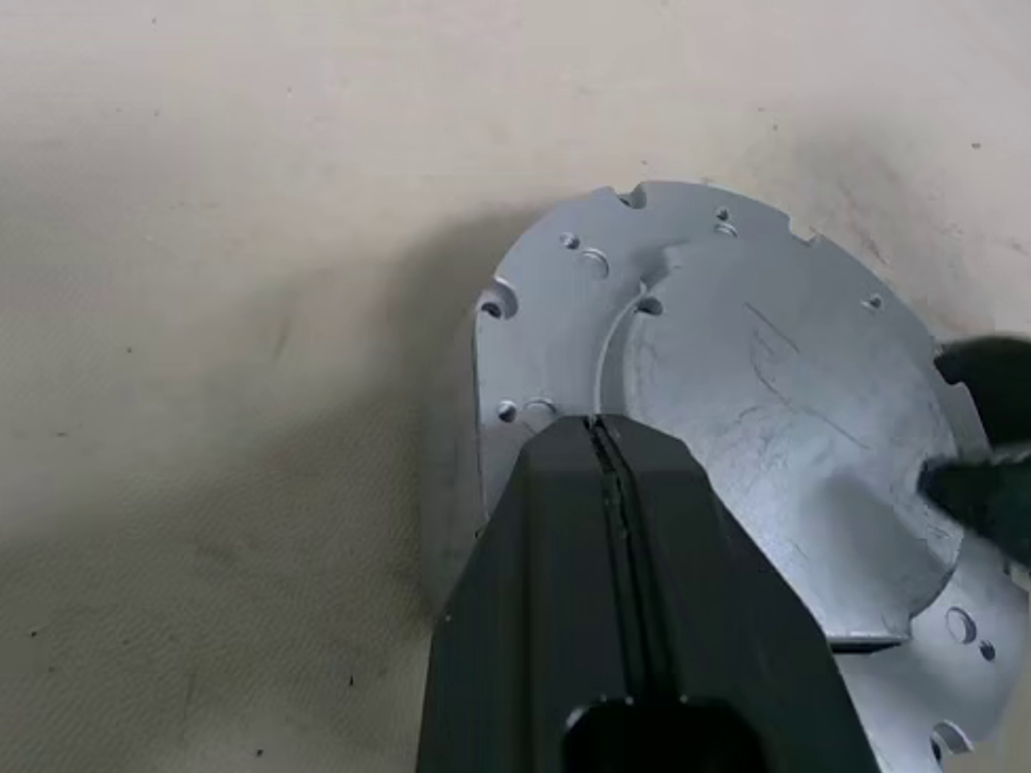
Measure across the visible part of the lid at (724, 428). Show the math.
Actual size ≈ 9.5 cm
Edge pixels: (493, 275), (1028, 628)
Size in pixels = sqrt((1028 - 493)^2 + (628 - 275)^2) = 641 px
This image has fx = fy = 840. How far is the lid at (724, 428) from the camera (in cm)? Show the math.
Depth = focal length * actual size / size in pixels = 840 * 9.5 / 641 = 12.4 cm
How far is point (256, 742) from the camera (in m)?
0.110
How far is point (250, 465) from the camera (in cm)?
12.7
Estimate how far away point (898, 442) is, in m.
0.127
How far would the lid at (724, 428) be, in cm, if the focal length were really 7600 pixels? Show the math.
Depth = focal length * actual size / size in pixels = 7600 * 9.5 / 641 = 112.6 cm
